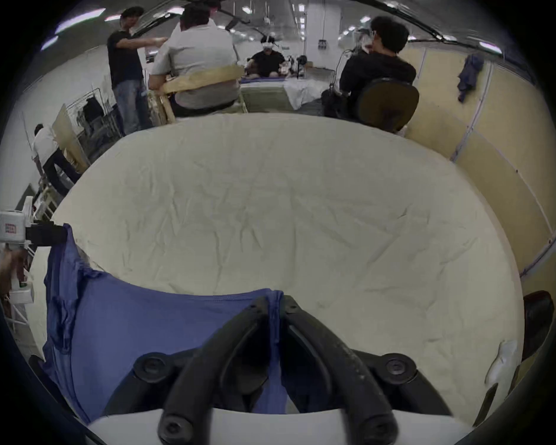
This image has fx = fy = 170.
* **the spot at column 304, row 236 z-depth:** 9.5 inches
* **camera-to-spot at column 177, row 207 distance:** 10.9 inches
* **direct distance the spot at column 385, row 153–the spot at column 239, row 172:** 17.2 inches
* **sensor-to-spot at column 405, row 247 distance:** 8.8 inches
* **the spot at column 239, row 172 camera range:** 13.2 inches
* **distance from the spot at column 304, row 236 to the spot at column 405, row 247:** 6.9 inches
